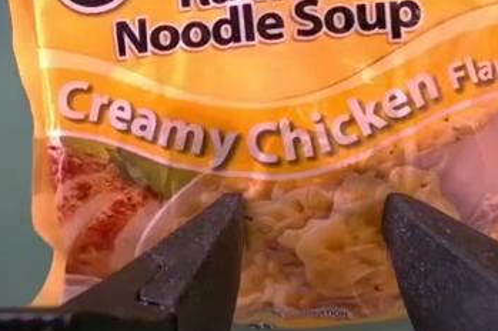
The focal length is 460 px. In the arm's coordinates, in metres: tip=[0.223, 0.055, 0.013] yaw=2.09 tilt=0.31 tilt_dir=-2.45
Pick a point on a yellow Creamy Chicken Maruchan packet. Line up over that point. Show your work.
Yellow Creamy Chicken Maruchan packet: at (286, 86)
Where the gripper would land: (318, 213)
Error right in the image ~ -0.006 m
Error up in the image ~ 0.029 m
Image right, in the arm's axes = (cos(yaw), sin(yaw)) = (cos(2.09), sin(2.09)) = (-0.496, 0.868)
Image up, in the arm's axes = (-sin(yaw), cos(yaw)) = (-0.868, -0.496)
Move = error right * image right + error up * image up = -0.006 * (-0.496, 0.868) + 0.029 * (-0.868, -0.496) = (-0.022, -0.020) m
New position = tip + move = (0.223, 0.055) + (-0.022, -0.020) = (0.201, 0.035) m
Length of the move = sqrt((-0.022)**2 + (-0.020)**2) = 0.030 m
Lined up before the move (within 0.02 m)? 0.030 >= 0.02, so no
